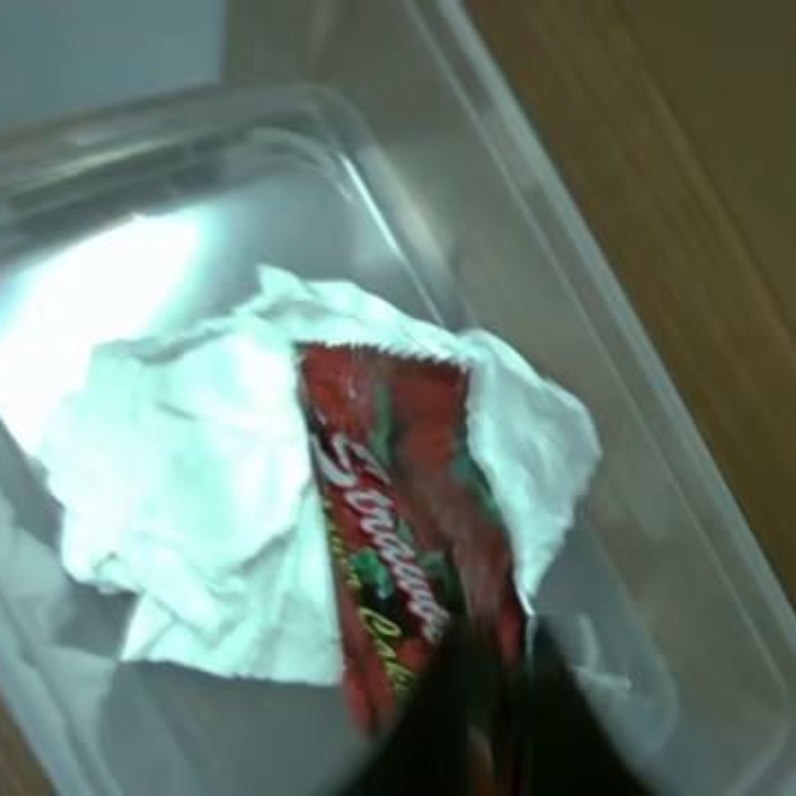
Relative to the jaws, the side-to-side position of the white napkin at (175, 456) is 10.9 cm to the left.
The fingertips would come level with the white napkin at (175, 456) after a forward move of 13.5 cm.
